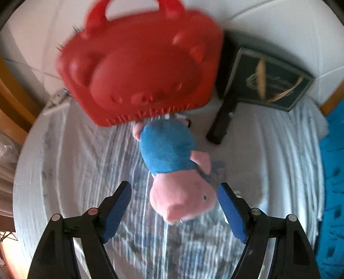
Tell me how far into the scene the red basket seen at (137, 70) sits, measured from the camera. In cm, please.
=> 19.4 centimeters
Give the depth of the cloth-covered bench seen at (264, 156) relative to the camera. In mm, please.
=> 263 millimeters
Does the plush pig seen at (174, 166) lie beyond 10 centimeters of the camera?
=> yep
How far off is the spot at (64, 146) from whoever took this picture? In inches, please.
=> 11.4 inches
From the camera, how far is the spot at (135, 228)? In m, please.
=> 0.212 meters
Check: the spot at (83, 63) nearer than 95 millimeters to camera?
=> nope
